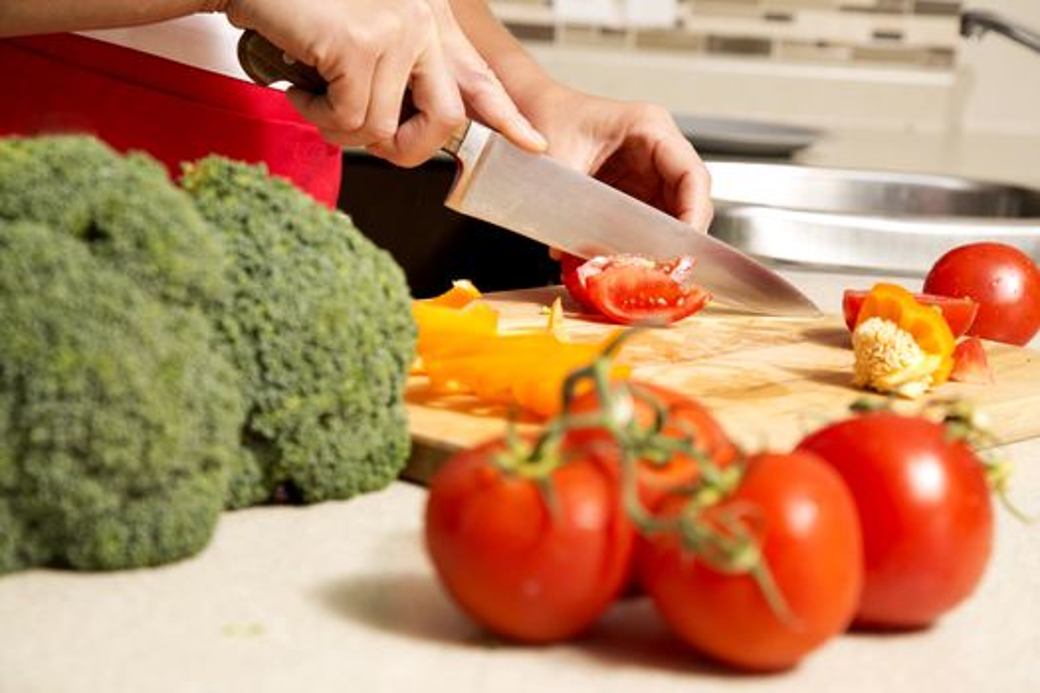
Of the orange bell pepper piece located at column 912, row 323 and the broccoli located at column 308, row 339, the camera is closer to the broccoli.
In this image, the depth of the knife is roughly 126 centimetres.
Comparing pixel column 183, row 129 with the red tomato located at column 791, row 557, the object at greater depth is pixel column 183, row 129.
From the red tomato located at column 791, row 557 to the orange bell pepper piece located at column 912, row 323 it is 36 centimetres.
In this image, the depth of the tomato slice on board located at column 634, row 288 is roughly 126 centimetres.
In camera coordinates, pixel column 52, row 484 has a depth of 84 centimetres.
